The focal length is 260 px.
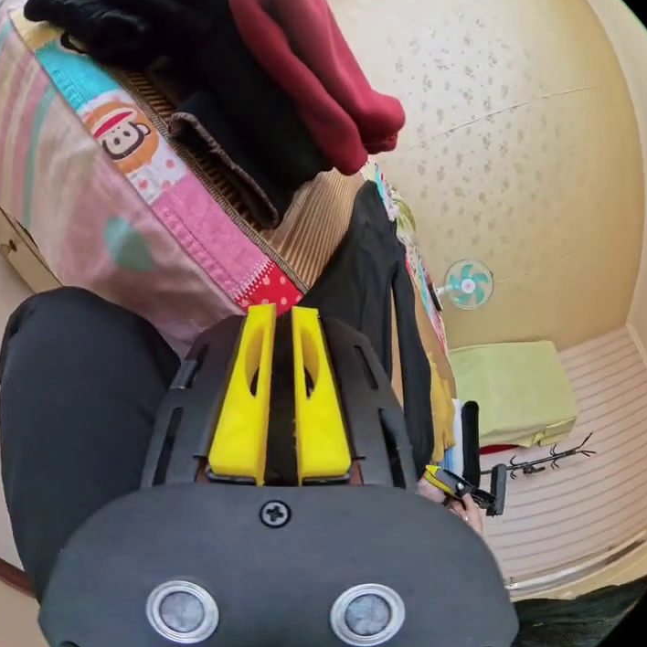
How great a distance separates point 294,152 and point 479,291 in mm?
1954

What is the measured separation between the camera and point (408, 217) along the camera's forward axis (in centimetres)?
154.4

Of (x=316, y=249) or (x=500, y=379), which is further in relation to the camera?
(x=500, y=379)

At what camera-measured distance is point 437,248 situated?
1.902 m

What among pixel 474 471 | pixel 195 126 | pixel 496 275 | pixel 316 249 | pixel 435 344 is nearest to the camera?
pixel 195 126

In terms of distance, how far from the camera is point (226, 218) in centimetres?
22.4

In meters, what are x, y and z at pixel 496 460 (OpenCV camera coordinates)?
(1.726, 1.318, 2.040)

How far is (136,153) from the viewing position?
6.02 inches

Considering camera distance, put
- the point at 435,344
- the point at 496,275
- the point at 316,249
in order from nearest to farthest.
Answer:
the point at 316,249
the point at 435,344
the point at 496,275

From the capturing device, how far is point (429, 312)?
1.428 metres

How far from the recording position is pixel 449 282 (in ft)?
6.096

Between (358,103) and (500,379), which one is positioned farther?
(500,379)

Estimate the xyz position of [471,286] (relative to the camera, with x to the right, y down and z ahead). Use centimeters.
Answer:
(110.9, -26.1, 175.5)

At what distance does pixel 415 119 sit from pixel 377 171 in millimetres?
474

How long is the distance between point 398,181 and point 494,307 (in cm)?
147.0

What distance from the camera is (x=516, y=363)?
7.302 ft

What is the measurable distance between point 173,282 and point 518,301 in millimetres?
2717

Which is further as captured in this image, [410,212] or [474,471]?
[410,212]

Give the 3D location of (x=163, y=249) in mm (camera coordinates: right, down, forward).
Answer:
(-144, -68, 199)

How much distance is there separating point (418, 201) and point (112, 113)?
191.4cm

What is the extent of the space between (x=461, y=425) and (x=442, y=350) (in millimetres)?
670

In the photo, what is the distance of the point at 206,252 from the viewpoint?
0.694 ft

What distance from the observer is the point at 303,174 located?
22.4 centimetres
